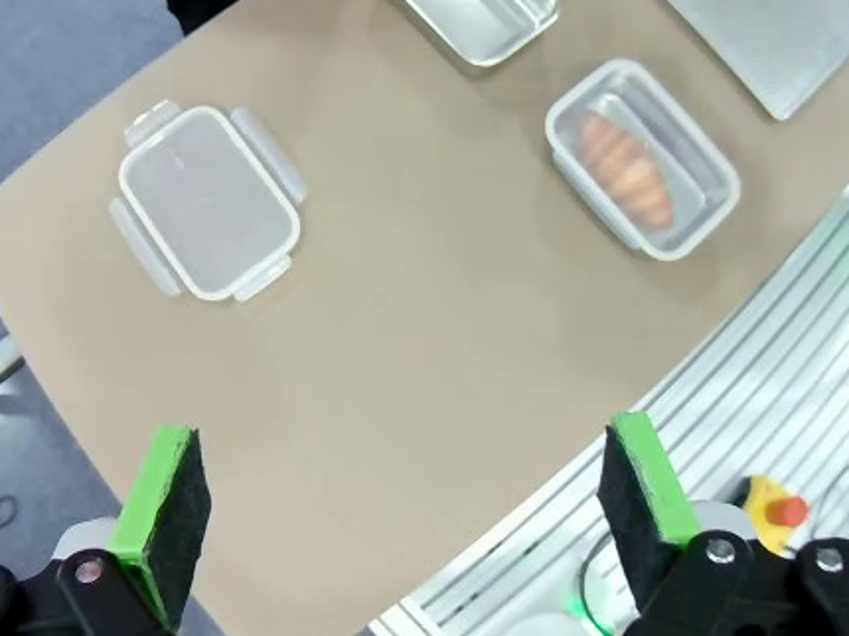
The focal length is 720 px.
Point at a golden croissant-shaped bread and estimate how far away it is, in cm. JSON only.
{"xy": [617, 159], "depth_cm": 68.3}
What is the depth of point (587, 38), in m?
0.75
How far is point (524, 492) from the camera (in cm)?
65.2
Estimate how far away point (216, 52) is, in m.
0.74
